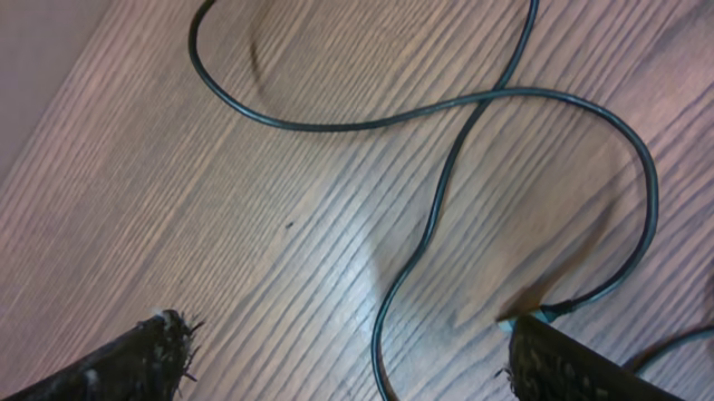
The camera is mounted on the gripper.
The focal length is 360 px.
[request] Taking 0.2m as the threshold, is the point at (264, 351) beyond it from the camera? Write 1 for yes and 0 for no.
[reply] 1
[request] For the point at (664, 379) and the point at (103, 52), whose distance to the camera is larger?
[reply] the point at (103, 52)
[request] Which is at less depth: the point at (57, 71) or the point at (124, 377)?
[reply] the point at (124, 377)
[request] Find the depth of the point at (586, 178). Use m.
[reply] ~0.212m
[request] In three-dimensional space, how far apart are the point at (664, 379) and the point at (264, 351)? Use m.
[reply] ~0.238m
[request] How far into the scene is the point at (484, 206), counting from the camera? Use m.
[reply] ~0.225m
